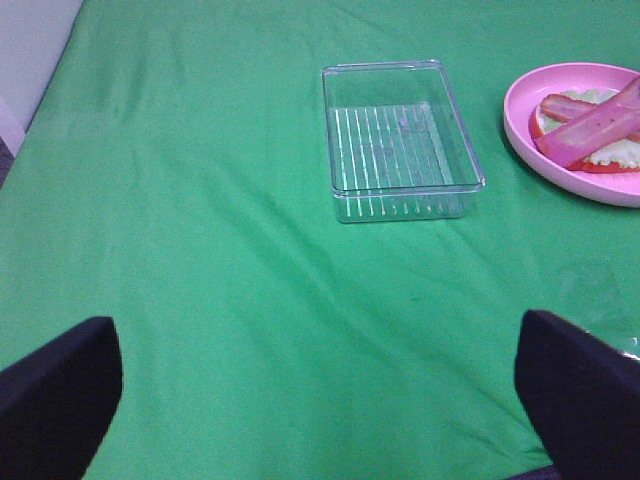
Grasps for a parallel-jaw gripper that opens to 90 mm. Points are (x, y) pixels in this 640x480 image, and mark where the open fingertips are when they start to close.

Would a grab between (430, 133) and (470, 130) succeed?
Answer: Yes

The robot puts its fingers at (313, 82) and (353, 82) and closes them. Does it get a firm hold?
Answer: No

